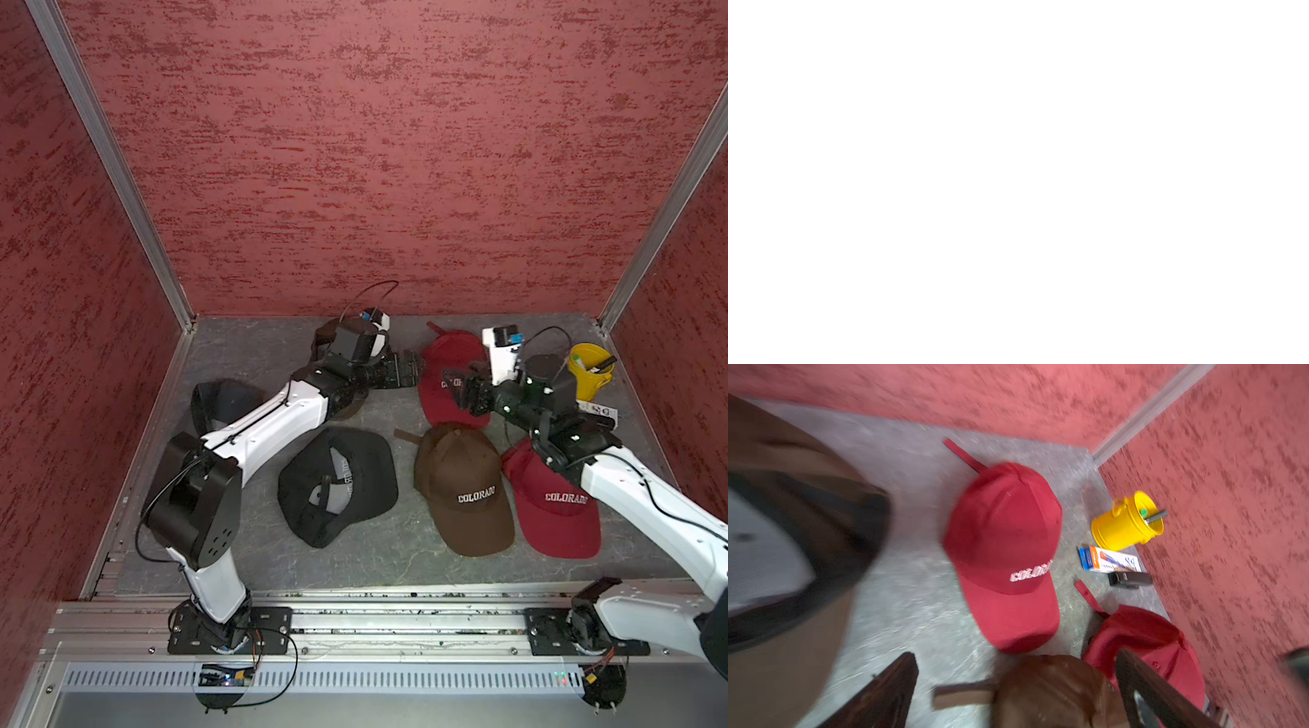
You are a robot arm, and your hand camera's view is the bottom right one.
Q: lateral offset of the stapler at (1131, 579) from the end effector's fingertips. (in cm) Compared with the fingertips, the stapler at (1131, 579) sits off to the side by 25.4 cm to the right.
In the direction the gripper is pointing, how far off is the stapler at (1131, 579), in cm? Ignoring sideways offset, the stapler at (1131, 579) is ahead of the fingertips along the approach axis by 30.6 cm.
